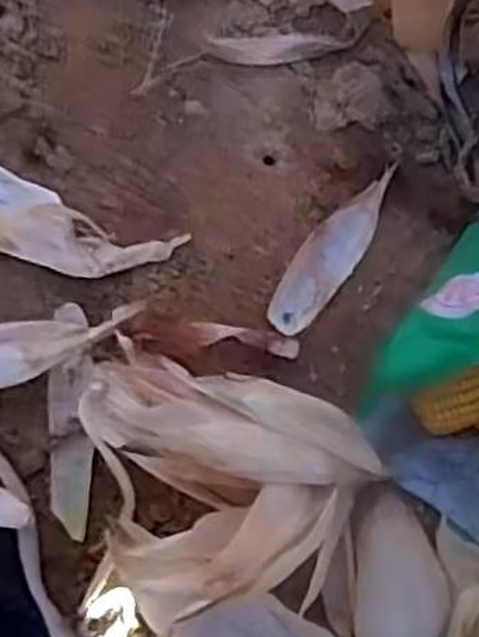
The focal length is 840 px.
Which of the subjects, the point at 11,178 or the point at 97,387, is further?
the point at 11,178

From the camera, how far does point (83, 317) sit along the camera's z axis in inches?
29.06

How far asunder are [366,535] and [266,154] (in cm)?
35.6

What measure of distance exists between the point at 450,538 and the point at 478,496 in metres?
0.04

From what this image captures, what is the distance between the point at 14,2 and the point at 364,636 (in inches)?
24.96

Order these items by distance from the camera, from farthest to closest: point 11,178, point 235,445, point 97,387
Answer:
point 11,178, point 97,387, point 235,445

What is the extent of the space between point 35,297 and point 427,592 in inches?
16.52

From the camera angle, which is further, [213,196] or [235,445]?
[213,196]

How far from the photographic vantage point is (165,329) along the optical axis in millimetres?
737

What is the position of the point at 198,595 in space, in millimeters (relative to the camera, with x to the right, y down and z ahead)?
(-29, 198, 592)

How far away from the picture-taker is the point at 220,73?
2.619ft

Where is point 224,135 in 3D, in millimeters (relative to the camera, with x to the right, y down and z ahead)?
(-10, -165, 798)

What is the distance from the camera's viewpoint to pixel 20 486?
72.3cm

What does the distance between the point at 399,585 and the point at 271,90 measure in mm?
456

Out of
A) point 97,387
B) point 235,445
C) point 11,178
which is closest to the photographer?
point 235,445

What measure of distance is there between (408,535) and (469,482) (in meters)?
0.08

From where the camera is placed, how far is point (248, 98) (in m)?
0.80

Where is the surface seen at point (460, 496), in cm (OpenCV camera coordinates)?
(19.7, 15.9, 72.4)

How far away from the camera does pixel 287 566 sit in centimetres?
62.8

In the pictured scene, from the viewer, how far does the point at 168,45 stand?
2.635ft

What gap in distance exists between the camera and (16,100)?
31.27 inches

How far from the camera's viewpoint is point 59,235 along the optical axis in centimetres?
77.4
